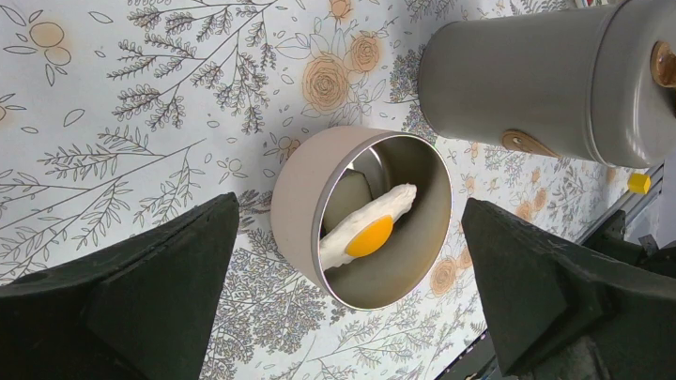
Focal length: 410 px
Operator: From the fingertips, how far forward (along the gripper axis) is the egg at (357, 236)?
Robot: ~4.6 cm
